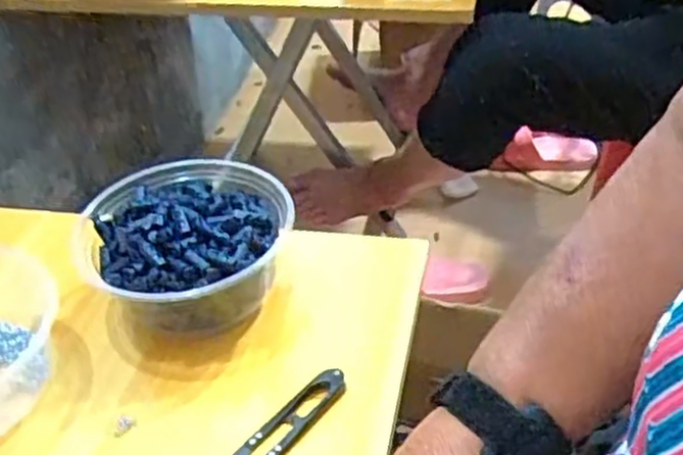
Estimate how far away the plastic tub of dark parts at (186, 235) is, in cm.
49.2
